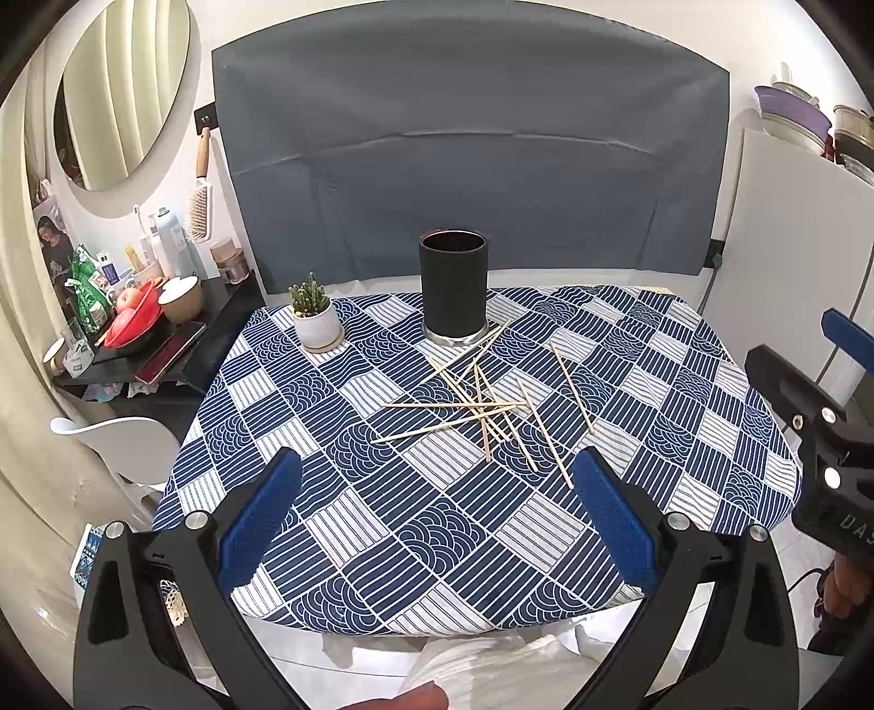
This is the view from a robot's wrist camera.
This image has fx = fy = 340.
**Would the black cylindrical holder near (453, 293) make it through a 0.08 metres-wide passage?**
no

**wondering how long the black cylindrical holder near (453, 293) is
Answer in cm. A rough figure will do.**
20

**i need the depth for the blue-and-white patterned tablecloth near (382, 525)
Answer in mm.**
328

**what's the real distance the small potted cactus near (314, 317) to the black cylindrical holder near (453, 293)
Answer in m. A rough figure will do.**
0.22

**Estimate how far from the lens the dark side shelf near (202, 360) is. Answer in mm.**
506

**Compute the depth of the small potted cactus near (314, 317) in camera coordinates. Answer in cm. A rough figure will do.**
51

